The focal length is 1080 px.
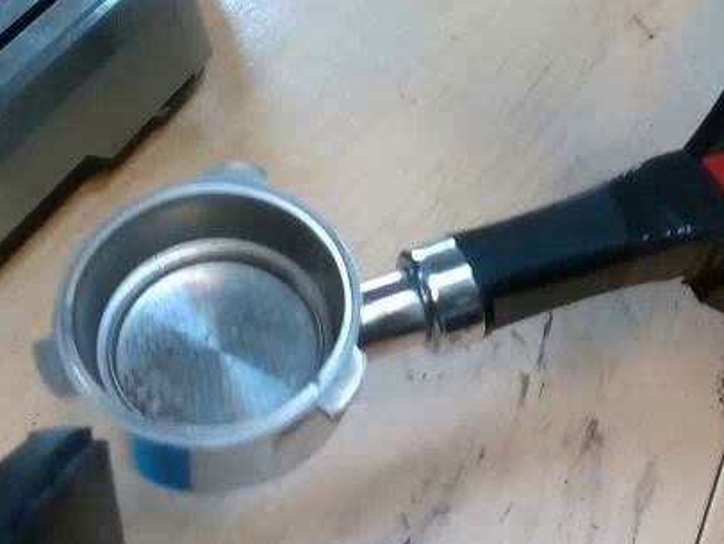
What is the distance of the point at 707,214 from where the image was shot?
258 mm

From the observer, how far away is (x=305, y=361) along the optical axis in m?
0.242

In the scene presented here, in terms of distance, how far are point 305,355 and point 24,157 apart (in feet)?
0.512

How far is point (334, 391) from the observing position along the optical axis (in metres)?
0.223

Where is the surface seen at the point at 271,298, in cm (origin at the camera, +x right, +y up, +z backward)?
(-2.1, -0.6, -25.1)

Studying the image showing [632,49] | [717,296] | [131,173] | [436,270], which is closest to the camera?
[436,270]

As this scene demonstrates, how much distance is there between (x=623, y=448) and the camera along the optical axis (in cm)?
36.3

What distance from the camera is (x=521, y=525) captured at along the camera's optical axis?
34.1 cm

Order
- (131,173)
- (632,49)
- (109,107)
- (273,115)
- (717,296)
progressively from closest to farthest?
(717,296) → (109,107) → (131,173) → (273,115) → (632,49)

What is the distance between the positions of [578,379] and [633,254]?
5.22 inches

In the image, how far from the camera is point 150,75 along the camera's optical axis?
40.0 centimetres

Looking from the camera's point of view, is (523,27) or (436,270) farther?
(523,27)

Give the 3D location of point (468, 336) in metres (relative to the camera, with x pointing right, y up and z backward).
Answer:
(0.025, -0.015, -0.250)

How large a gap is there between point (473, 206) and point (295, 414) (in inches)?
8.71

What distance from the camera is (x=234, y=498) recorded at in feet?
1.102

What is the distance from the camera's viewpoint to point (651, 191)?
0.855ft

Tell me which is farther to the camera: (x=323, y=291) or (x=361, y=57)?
(x=361, y=57)

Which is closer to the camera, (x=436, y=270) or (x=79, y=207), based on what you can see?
(x=436, y=270)

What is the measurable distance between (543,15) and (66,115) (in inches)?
9.45

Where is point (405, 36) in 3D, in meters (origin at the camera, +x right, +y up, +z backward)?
(0.020, 0.106, -0.483)

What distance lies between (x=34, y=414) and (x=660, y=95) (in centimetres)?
29.8

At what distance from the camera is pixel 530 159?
17.46 inches

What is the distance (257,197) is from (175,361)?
4.0cm
